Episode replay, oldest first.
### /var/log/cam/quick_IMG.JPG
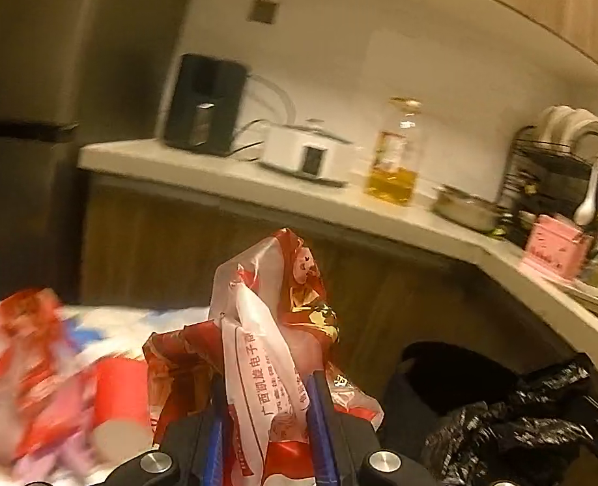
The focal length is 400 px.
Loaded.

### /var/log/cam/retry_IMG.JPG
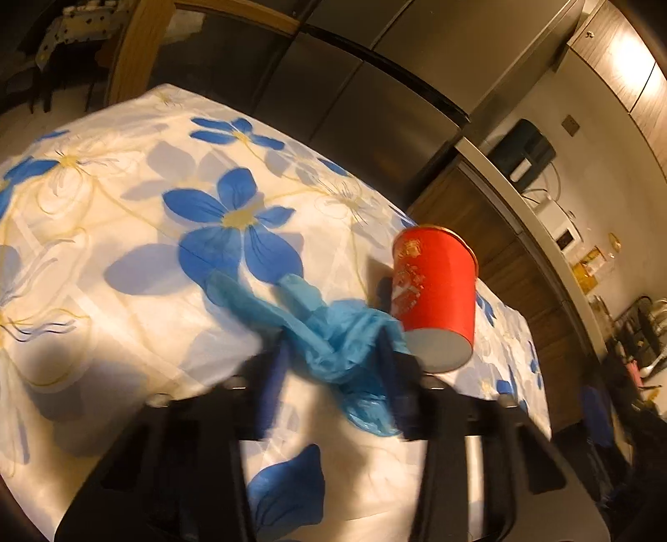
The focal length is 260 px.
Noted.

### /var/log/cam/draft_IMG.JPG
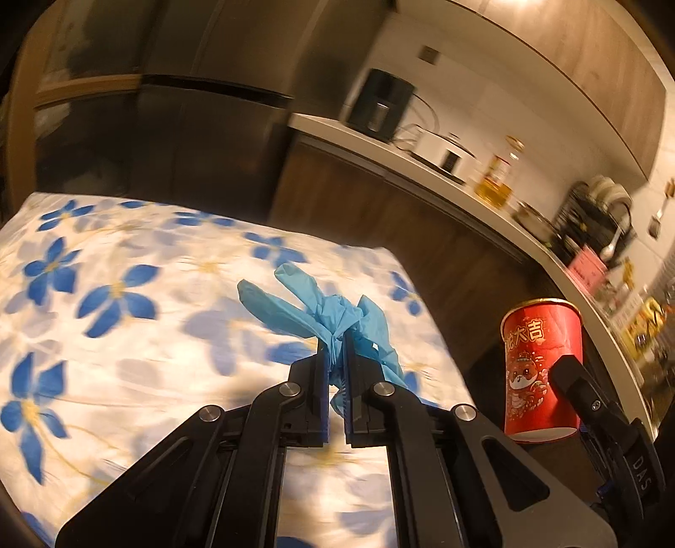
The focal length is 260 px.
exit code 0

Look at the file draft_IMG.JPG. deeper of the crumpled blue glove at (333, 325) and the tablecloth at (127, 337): The tablecloth
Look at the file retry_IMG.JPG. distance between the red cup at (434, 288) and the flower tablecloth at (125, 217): 17.5 cm
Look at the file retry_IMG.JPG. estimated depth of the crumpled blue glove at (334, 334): 11.1 cm
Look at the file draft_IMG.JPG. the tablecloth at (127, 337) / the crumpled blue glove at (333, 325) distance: 19.0 cm
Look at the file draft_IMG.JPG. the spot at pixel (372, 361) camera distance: 9.5 cm
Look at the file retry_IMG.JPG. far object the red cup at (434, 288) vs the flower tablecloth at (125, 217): The red cup
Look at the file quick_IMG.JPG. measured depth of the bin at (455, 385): 50.3 cm
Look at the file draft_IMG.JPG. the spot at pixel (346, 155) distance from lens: 74.6 cm
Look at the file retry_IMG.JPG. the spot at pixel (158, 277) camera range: 9.8 cm
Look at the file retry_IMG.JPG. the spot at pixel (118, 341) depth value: 7.2 cm
